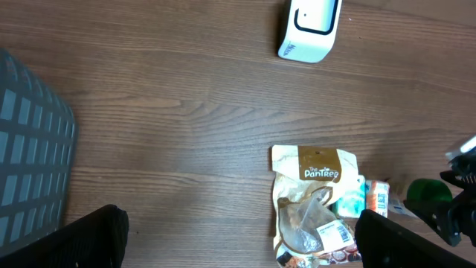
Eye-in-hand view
**How close are the fingertips to the grey basket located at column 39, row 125, distance-wise?**
26.9 cm.

